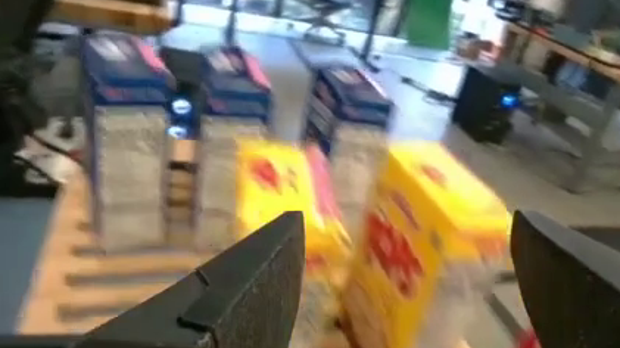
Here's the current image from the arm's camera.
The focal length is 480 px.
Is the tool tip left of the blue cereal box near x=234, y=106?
Nope.

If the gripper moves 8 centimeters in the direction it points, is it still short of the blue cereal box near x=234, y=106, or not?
Yep.

